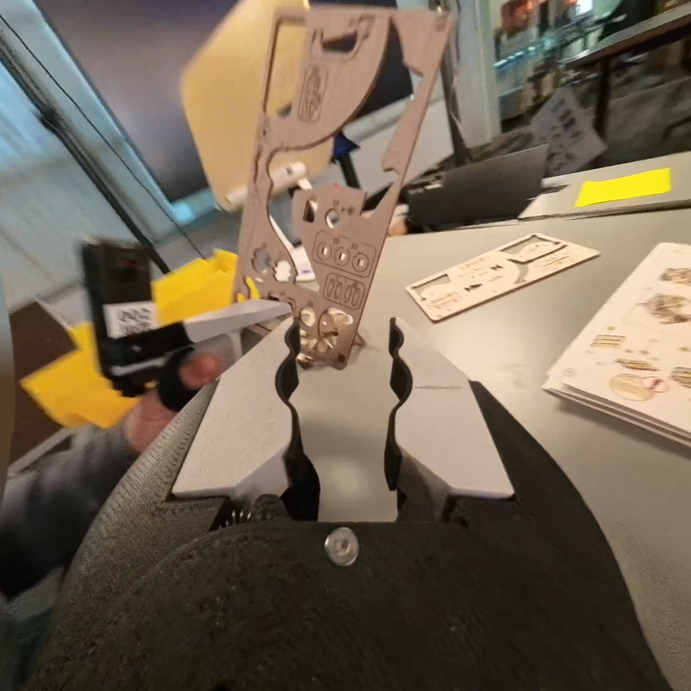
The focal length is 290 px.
Q1. How much distance separates the camera from the point at (565, 15)? Tell me briefly.
A1. About 405.4 cm from the camera.

Q2. How much more depth does the point at (78, 514) have than the point at (333, 541)? Answer in a sentence.
A2. The point at (78, 514) sits 16.6 cm further back.

Q3. The point at (232, 40) closer than the point at (181, 472)?
A3. Nope.

Q4. Give me the range from the camera to the point at (128, 440). Tell me briefly.
A4. Depth: 19.8 cm.

Q5. What's the length of the vector from the point at (78, 514) to the point at (181, 472)? Answer in a sentence.
A5. It comes to 24.3 cm.

Q6. Determine the distance from the point at (232, 40) to the point at (565, 15). Tell me briefly.
A6. Roughly 638.1 cm in a straight line.

Q7. Tell me how far into the scene the point at (642, 342) sits, measured from the camera. Answer in a sentence.
A7. Its depth is about 17.3 cm.

